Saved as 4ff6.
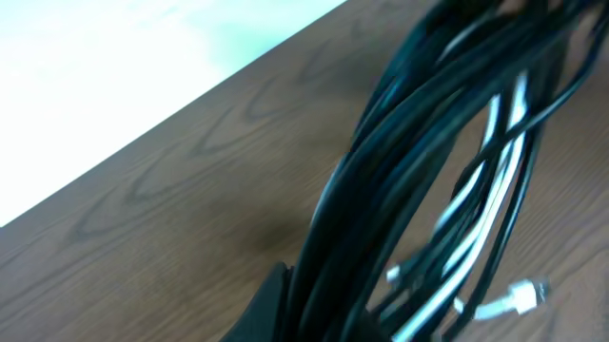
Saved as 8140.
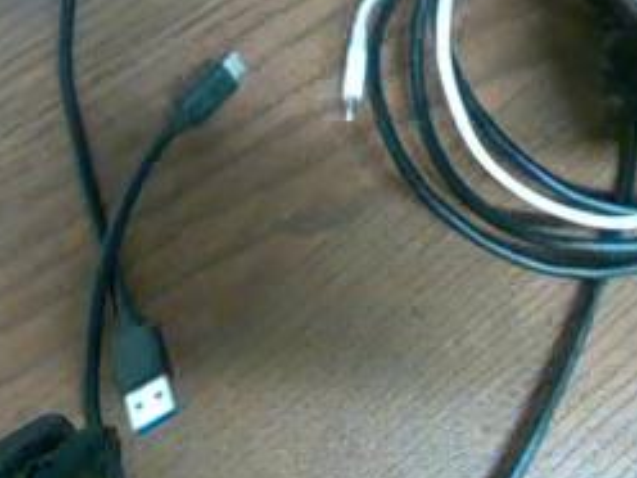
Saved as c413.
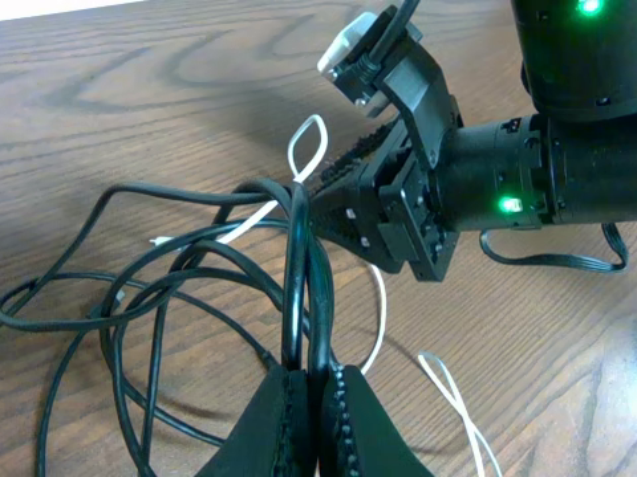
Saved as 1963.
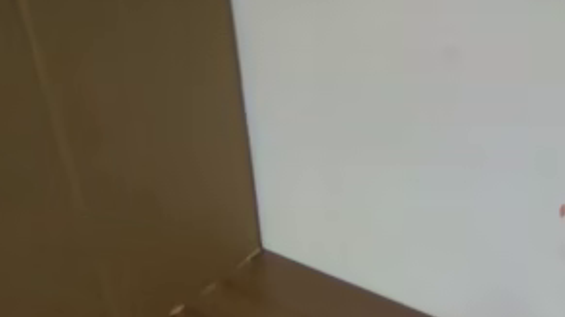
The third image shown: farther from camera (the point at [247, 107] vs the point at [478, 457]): the point at [247, 107]
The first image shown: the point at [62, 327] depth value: 351 mm
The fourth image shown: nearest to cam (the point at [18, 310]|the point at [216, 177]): the point at [18, 310]
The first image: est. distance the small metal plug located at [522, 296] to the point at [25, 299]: 561 mm
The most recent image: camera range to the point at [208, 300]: 707 mm
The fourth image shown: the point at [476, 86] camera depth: 525 mm
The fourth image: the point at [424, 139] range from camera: 577 mm
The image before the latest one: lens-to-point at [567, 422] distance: 337 mm
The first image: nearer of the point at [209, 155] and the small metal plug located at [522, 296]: the small metal plug located at [522, 296]
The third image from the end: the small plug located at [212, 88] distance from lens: 279 mm
